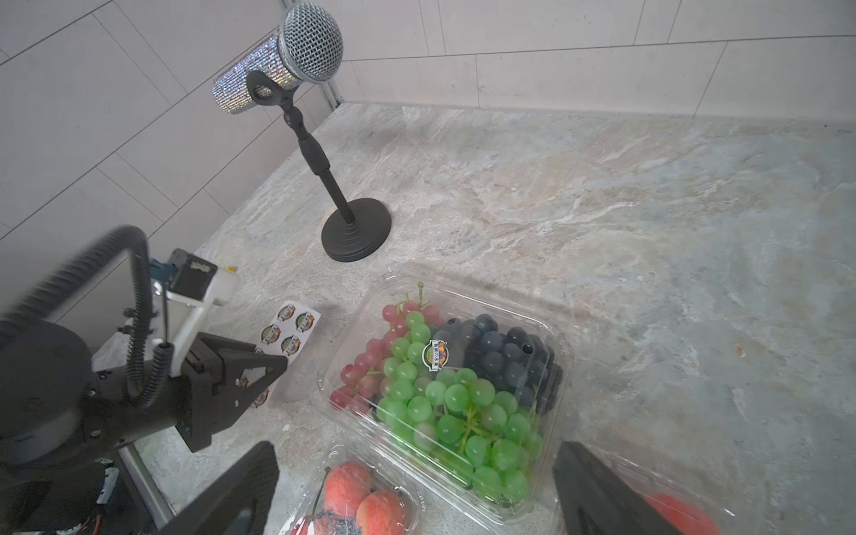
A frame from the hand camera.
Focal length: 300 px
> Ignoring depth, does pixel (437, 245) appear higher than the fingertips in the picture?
yes
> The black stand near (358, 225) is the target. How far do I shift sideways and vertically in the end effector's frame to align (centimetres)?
9.1 cm left, then 4.3 cm down
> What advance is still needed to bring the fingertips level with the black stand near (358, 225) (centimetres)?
38.4 cm
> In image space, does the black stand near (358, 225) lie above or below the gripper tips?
above
